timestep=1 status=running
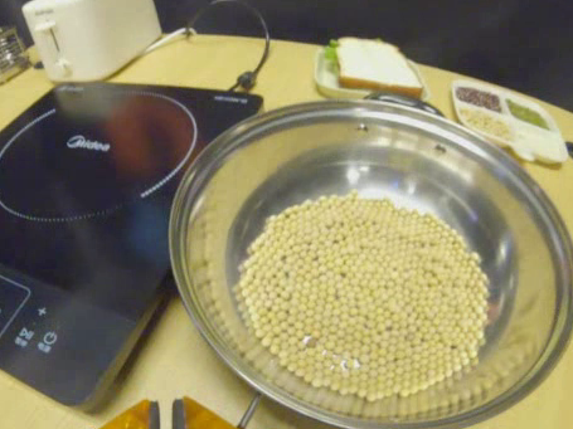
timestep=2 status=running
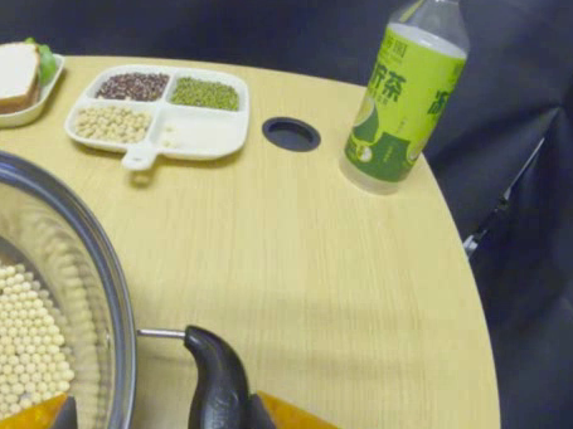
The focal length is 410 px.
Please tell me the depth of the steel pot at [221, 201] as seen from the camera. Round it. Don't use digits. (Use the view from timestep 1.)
Twenty-nine centimetres.

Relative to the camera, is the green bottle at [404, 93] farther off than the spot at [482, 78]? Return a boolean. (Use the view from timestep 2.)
False

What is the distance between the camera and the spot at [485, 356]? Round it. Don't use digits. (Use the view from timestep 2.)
Twenty-five centimetres.

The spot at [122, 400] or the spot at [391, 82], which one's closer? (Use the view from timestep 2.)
The spot at [122, 400].

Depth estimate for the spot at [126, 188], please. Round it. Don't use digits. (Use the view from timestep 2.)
Twenty-nine centimetres.

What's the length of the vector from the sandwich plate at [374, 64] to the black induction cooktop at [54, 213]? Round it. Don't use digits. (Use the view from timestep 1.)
Forty-five centimetres.

